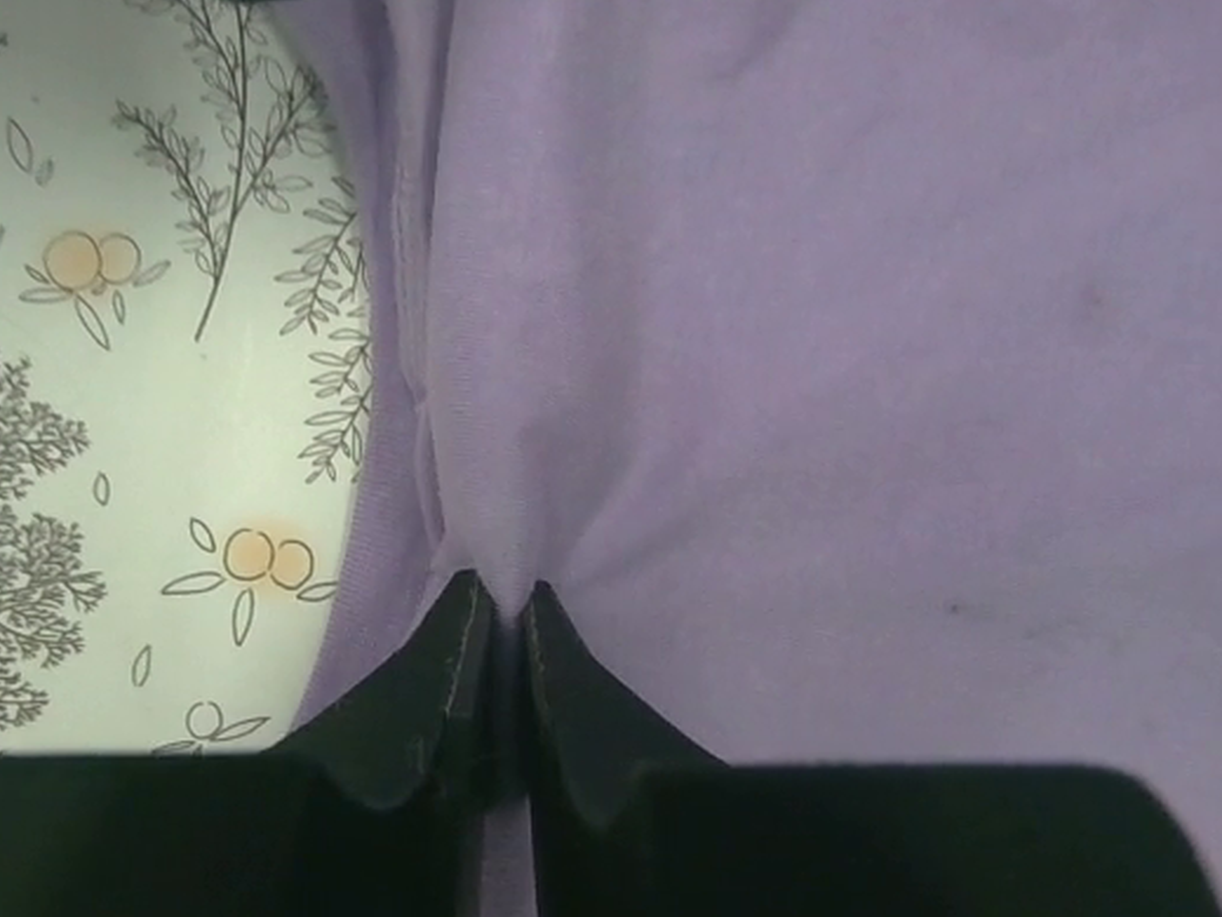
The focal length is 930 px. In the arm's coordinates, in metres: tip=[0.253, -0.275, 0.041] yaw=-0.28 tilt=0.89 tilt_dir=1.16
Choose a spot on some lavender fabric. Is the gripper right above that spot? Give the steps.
Lavender fabric: at (823, 252)
Going straight down, the gripper lands at: (501, 597)
Gap right in the image ≈ 0.065 m
Gap up in the image ≈ 0.063 m
Image right, in the arm's axes = (cos(yaw), sin(yaw)) = (cos(-0.28), sin(-0.28)) = (0.961, -0.276)
Image up, in the arm's axes = (-sin(yaw), cos(yaw)) = (0.276, 0.961)
Move = gap right · image right + gap up · image up = 0.065 · (0.961, -0.276) + 0.063 · (0.276, 0.961) = (0.080, 0.043) m
New position = tip + move = (0.253, -0.275) + (0.080, 0.043) = (0.333, -0.232) m
Distance to move = √(0.080² + 0.043²) = 0.091 m
Lined up (within 0.02 m)? 0.091 ≥ 0.02, so no
